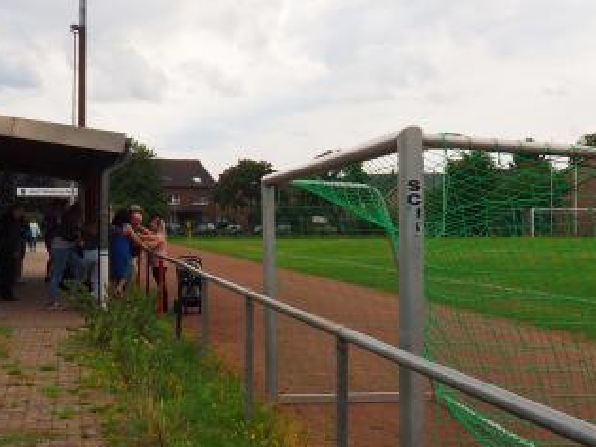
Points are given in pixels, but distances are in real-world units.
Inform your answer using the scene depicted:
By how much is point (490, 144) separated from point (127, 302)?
750 centimetres

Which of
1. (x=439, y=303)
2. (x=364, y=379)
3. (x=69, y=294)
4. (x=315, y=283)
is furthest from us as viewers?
(x=315, y=283)

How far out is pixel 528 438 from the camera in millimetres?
6531

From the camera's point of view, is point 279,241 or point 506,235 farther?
point 279,241

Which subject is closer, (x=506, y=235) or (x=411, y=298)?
(x=411, y=298)

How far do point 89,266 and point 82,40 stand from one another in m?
11.7

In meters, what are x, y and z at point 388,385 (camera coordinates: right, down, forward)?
(0.75, 1.35, 9.56)

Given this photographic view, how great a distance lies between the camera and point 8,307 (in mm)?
15813

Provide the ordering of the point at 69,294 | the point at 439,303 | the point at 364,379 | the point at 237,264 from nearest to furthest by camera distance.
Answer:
the point at 439,303, the point at 364,379, the point at 69,294, the point at 237,264

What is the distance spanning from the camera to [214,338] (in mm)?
13417

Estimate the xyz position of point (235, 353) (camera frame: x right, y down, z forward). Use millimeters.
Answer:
(-656, 1361, 11938)

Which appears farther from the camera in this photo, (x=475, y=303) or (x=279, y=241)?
(x=279, y=241)

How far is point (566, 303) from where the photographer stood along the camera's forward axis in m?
8.63

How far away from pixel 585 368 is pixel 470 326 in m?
0.84

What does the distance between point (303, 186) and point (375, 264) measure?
16.0 metres

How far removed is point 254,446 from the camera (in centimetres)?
656

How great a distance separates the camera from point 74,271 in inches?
681

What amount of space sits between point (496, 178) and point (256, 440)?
2.11m

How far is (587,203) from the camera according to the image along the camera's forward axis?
6.47 metres

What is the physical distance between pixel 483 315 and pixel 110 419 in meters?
2.92

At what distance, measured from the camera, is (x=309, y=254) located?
43.7 feet

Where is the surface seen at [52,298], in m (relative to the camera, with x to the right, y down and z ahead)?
(-3.51, 1.07, 16.06)

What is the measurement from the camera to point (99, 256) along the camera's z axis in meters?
14.7
